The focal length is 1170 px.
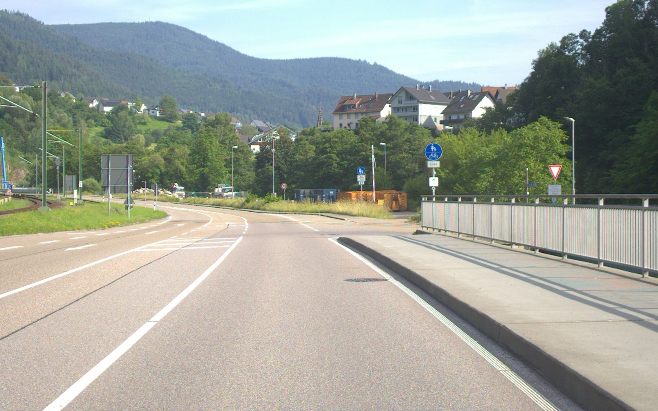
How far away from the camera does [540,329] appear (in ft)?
37.5

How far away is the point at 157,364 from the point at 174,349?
990mm

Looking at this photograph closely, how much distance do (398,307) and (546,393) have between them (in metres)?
6.75

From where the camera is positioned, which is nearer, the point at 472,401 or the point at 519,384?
the point at 472,401

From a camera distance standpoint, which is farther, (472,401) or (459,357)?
(459,357)

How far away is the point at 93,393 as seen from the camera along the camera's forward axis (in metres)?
8.77

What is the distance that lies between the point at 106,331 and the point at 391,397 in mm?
4970

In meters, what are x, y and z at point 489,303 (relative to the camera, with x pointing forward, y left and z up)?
(14.14, -1.96, -1.23)

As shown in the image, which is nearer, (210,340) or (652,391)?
(652,391)

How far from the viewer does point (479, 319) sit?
1335 cm

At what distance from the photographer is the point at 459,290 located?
1595 cm

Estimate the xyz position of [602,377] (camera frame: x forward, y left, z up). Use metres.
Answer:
(8.41, -1.98, -1.26)

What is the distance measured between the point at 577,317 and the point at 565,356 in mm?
2792

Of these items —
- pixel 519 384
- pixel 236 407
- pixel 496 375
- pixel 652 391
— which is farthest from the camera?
pixel 496 375

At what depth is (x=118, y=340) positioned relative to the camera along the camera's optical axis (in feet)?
39.1

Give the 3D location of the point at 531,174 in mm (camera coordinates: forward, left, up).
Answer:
(72122, -12590, 1613)

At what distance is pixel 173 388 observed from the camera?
896cm

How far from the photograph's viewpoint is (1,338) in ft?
39.4

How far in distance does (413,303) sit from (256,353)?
17.9 feet

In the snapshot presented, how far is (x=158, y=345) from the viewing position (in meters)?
11.6

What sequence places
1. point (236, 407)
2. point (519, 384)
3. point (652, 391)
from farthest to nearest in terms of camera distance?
1. point (519, 384)
2. point (236, 407)
3. point (652, 391)

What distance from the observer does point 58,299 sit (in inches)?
649

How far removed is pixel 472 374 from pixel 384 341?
228 centimetres
